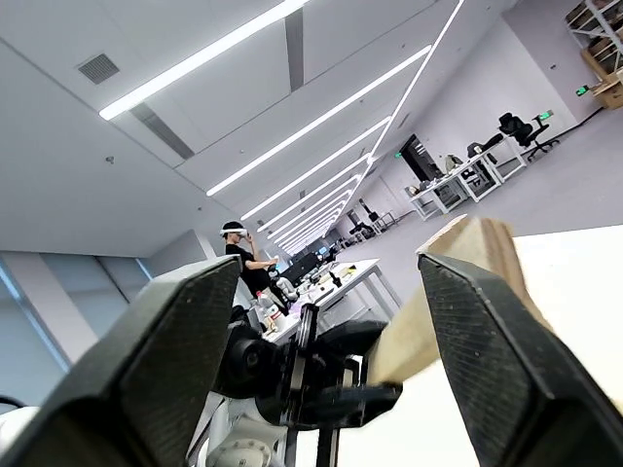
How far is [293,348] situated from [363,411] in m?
0.067

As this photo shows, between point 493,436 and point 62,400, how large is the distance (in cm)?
8.1

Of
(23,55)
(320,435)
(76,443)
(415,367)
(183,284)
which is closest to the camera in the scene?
(76,443)

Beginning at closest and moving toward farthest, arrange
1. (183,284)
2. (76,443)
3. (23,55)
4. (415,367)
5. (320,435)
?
(76,443), (183,284), (415,367), (320,435), (23,55)

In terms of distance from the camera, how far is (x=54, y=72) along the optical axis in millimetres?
1639

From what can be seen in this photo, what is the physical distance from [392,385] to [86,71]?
2408 millimetres

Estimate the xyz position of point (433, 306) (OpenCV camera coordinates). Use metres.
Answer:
(0.035, 0.019, 0.094)

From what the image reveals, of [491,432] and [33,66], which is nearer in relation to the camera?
[491,432]

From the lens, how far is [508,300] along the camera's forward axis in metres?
0.064

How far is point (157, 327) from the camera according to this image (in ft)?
0.197

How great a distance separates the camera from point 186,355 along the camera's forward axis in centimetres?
6.9

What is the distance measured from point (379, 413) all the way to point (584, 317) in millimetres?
360

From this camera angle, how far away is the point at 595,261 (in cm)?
45.6

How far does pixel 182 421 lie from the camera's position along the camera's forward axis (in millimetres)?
68

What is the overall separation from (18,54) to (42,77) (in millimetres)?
175

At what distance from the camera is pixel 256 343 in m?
0.235

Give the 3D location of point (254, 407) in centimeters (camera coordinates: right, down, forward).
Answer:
(-5.7, 13.5, 25.0)

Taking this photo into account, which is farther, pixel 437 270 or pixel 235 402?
pixel 235 402

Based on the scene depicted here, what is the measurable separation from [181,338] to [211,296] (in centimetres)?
1.6

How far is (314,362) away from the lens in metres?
0.216

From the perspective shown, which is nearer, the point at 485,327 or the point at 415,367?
the point at 485,327

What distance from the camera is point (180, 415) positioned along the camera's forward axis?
68 mm

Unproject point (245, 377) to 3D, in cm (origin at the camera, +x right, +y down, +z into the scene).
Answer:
(-5.9, 10.0, 22.6)
